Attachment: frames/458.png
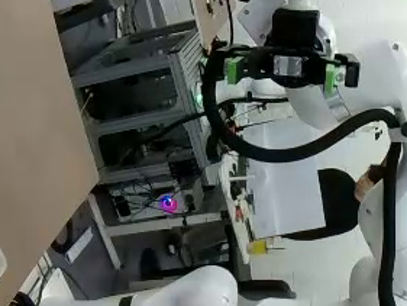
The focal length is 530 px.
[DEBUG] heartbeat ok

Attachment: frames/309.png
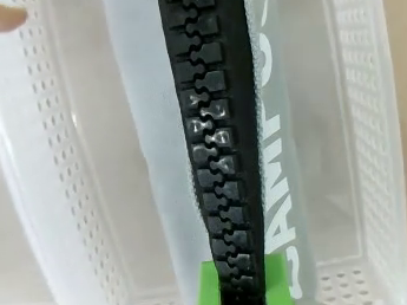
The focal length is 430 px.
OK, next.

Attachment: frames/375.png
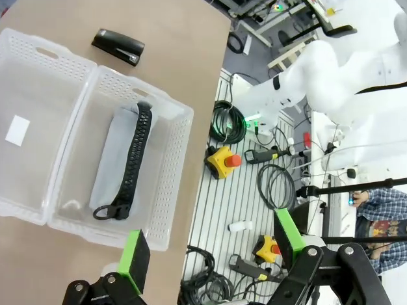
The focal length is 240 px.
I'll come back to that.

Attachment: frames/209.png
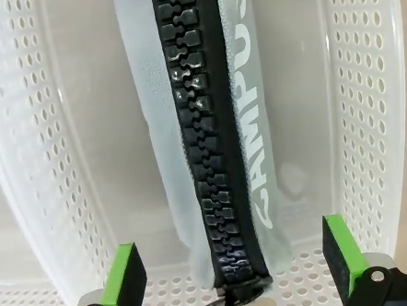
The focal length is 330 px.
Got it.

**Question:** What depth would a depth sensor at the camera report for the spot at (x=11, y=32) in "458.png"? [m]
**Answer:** 0.83 metres.

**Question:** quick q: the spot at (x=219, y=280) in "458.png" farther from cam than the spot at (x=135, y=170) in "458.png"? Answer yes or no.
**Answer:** No.

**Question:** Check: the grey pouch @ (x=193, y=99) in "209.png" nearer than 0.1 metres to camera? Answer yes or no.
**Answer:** No.

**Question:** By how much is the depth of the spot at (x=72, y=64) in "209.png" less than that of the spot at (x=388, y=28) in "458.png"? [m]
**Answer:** 3.27 metres.

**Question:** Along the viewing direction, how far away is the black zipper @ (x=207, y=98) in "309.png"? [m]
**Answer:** 0.13 metres.

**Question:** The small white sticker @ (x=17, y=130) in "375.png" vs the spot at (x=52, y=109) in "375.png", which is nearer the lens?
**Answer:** The small white sticker @ (x=17, y=130) in "375.png".

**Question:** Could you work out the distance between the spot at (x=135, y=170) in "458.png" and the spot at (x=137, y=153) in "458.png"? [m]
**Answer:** 0.18 metres.

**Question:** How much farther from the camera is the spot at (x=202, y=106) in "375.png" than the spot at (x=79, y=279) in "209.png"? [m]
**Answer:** 0.36 metres.

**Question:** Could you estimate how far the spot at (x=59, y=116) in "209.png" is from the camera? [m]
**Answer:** 0.21 metres.

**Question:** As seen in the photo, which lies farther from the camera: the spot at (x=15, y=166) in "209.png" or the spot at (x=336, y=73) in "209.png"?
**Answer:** The spot at (x=336, y=73) in "209.png".

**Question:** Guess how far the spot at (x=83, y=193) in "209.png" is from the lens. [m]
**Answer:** 0.23 metres.

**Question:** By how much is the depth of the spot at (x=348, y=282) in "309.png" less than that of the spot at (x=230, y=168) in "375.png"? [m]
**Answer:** 0.40 metres.

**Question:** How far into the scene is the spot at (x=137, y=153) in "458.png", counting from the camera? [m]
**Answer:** 2.80 metres.

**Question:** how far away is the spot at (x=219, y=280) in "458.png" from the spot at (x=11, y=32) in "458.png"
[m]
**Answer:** 0.57 metres.

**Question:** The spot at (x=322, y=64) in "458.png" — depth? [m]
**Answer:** 0.59 metres.

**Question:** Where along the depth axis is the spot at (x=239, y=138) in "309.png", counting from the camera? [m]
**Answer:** 0.13 metres.

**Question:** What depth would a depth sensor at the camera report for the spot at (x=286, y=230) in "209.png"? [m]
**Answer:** 0.26 metres.

